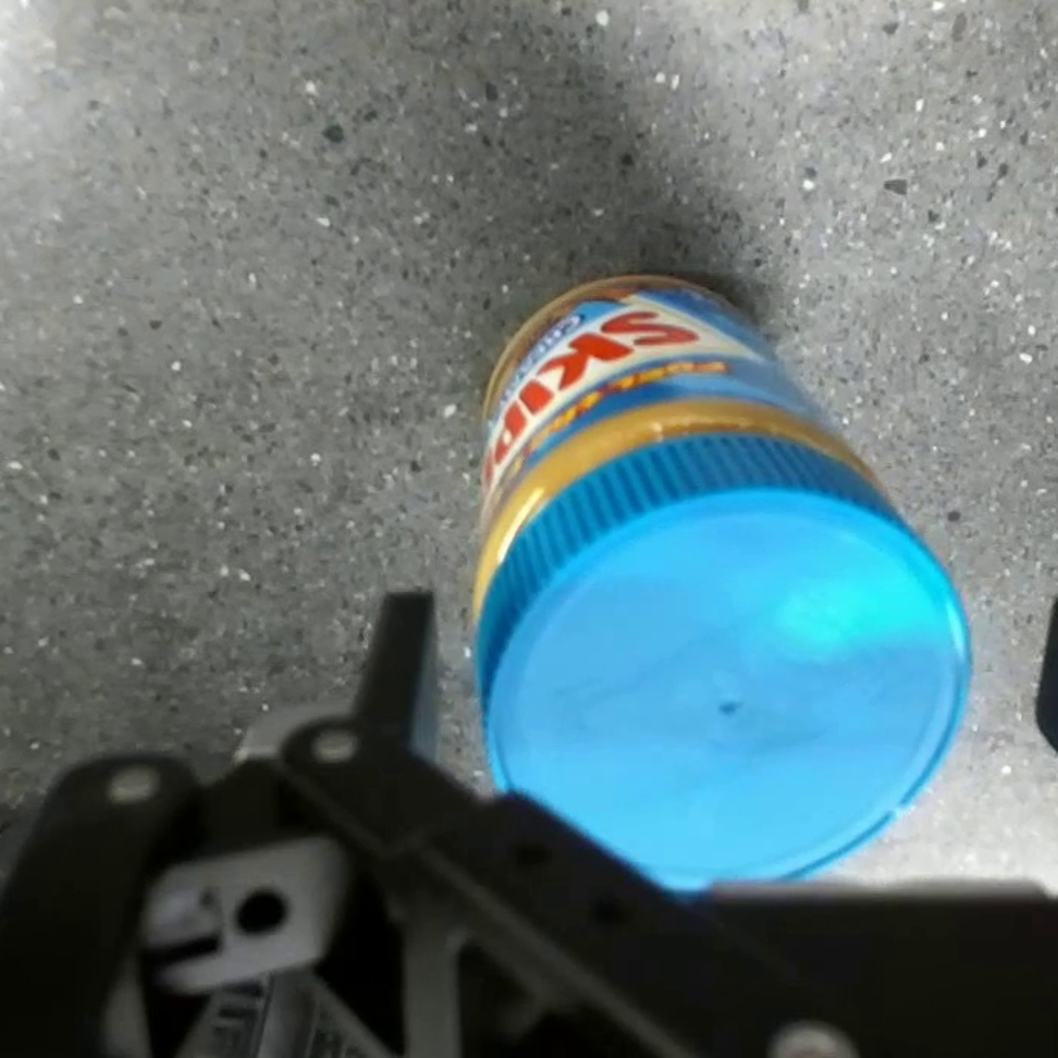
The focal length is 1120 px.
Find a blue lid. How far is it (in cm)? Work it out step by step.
Position in the image: (724, 661)
Opposite edges: (523, 533), (926, 779)
Size in pixels = √((926 − 523)² + (779 − 533)²) = 472 px
True size ≈ 7.0 cm
Distance = focal length × true size / size in pixels = 1120 × 7.0 / 472 = 16.6 cm
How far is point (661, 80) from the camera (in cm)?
25.0
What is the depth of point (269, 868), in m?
0.112
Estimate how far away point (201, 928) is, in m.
0.110
